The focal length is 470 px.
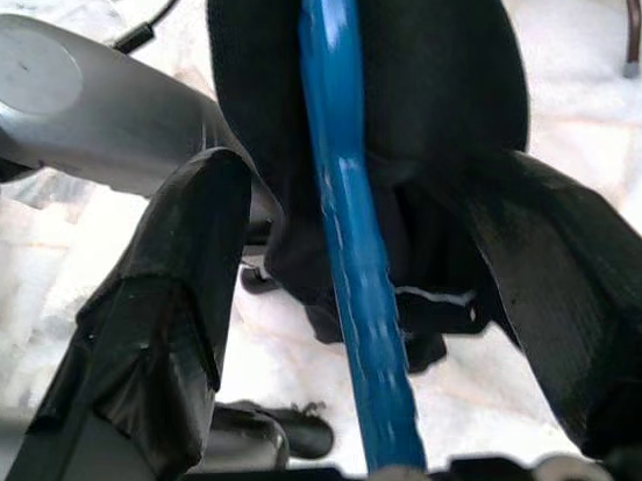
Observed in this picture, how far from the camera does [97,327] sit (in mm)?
60

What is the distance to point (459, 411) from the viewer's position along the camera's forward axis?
65.5cm

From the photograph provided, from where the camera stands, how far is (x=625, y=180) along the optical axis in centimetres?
69.9

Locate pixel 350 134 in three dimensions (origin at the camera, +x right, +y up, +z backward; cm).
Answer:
(0.7, 2.4, -10.6)

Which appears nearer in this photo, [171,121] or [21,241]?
[171,121]

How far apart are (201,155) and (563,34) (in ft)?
2.954

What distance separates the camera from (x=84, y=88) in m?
0.255

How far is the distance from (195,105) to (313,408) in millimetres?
525

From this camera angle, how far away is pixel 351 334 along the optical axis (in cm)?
10.1

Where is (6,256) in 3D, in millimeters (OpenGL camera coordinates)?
(-626, -31, -931)

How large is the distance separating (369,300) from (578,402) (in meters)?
0.044

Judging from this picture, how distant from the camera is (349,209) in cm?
10.7

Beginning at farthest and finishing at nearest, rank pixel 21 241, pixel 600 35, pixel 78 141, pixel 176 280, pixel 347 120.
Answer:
pixel 21 241, pixel 600 35, pixel 78 141, pixel 347 120, pixel 176 280

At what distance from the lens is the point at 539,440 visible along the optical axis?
2.028 ft

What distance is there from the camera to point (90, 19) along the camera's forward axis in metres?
1.019

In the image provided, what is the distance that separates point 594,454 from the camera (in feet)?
0.218

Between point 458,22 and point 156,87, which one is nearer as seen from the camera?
point 458,22

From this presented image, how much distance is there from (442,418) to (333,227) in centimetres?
62.4

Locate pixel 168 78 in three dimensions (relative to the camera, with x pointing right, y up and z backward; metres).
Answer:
(-0.101, 0.107, -0.306)

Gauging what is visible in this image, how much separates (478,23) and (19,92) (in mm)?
228

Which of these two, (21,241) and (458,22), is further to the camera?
(21,241)

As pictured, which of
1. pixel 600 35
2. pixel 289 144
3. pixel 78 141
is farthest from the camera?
pixel 600 35

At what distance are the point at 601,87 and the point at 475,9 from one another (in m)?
0.789
